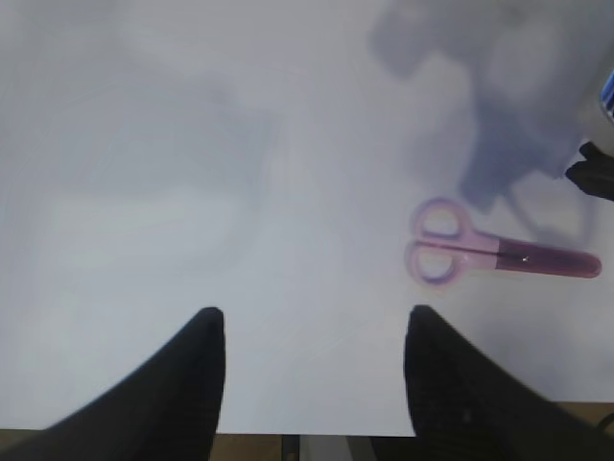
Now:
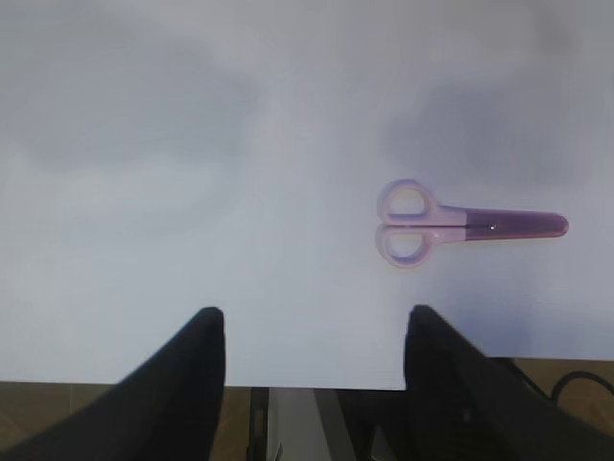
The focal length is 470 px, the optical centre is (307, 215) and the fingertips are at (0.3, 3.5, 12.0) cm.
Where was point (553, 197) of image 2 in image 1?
[587, 238]
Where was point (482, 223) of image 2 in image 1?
[514, 253]
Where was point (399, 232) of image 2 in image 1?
[429, 251]
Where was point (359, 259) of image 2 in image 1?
[388, 280]
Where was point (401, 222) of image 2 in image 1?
[433, 240]
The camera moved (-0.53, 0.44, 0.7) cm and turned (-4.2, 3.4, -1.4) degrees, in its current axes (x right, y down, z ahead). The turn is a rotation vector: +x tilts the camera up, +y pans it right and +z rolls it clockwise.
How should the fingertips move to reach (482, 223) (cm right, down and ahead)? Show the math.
In image 1: (514, 253)
Lens distortion: small
With the camera's turn undone = (514, 253) rotated by (4.2, -3.4, 1.4) degrees = (480, 223)
Shift in x = 480 - 482 = -2 px, too small to triangulate
Estimated depth ≈ 30.1 cm
Right of the camera = (x - centre x) × depth / focal length = (482 - 307) × 30.1 / 470 = 11.2 cm
Down from the camera = (y - centre y) × depth / focal length = (223 - 215) × 30.1 / 470 = 0.5 cm
Offset = (right, down, depth) - fingertips = (11.2, 0.5, 30.1) - (0.3, 3.5, 12.0) = (10.9, -3.0, 18.1) cm
Between the fingers? no
